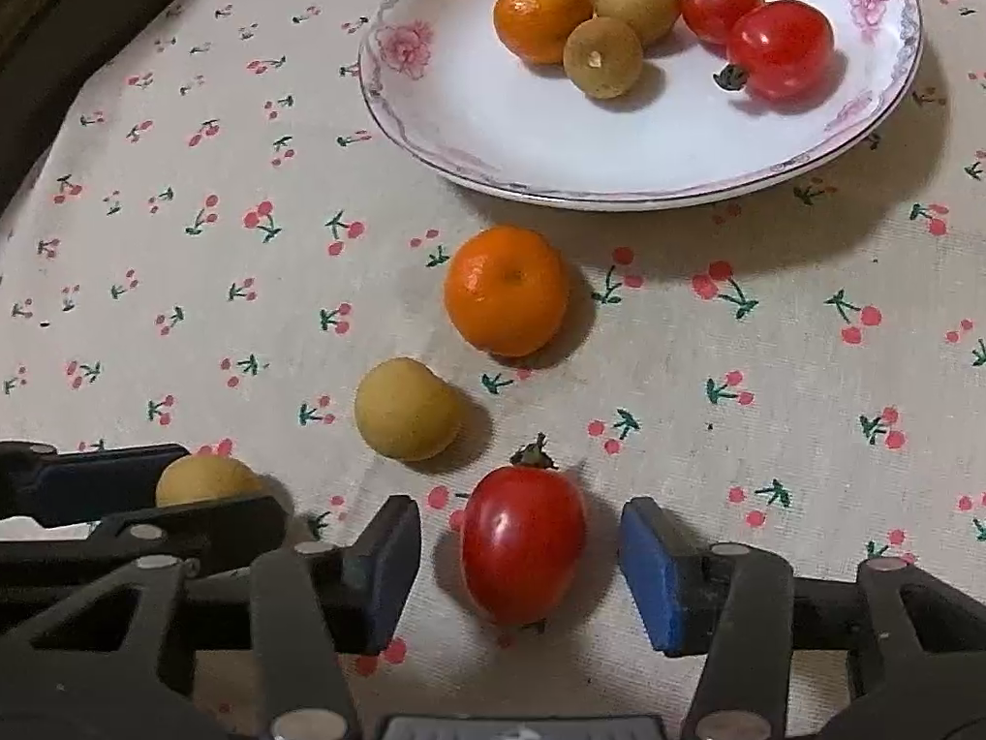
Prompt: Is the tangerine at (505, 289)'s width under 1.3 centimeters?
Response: No.

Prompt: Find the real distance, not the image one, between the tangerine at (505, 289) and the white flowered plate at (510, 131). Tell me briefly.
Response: roughly 7.2 centimeters

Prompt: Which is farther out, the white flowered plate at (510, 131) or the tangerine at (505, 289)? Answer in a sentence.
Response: The white flowered plate is more distant.

